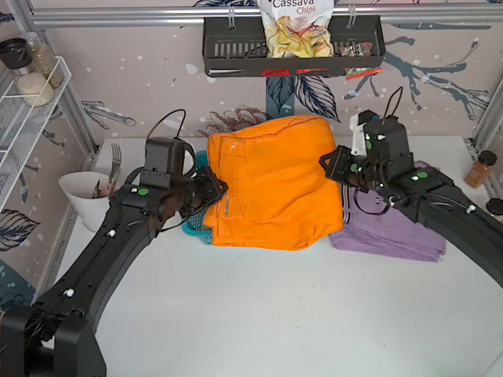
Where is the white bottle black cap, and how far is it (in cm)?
(497, 206), 96.3 cm
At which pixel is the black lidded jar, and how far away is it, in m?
(15, 53), 0.794 m
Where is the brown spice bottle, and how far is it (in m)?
(476, 176), 1.090 m
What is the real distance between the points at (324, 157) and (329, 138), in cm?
4.8
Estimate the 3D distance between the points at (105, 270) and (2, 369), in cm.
14.1
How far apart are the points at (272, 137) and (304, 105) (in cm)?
34.9
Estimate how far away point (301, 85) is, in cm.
115.4
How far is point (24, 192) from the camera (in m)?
0.967
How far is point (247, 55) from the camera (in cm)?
107.6
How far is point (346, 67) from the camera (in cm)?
91.3
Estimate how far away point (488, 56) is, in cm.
109.4
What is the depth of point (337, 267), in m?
0.991
